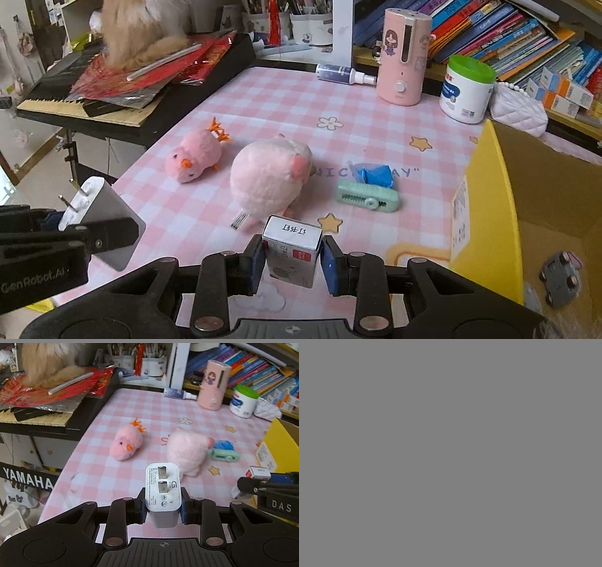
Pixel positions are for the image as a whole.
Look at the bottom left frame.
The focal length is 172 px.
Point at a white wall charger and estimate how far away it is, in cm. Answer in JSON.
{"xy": [163, 494], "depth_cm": 11.8}
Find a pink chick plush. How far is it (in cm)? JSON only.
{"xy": [128, 443], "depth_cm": 31.7}
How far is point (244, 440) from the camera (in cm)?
46.5
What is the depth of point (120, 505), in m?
0.09
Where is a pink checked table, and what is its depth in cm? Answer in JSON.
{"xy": [155, 406], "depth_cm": 53.0}
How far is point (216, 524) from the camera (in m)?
0.07
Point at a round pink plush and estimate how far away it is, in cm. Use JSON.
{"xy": [187, 450], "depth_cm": 28.9}
